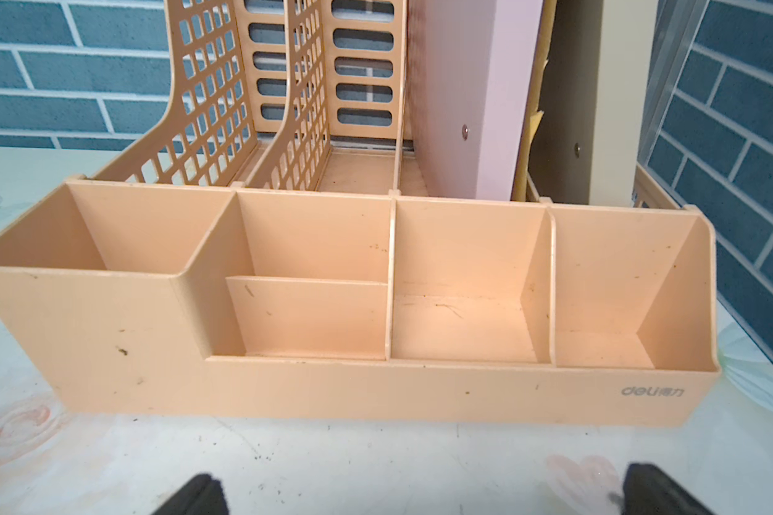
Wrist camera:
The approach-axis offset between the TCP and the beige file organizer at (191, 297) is 3.3 inches.
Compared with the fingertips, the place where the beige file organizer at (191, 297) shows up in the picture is higher.
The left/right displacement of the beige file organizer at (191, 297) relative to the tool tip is 3.7 inches to the left.
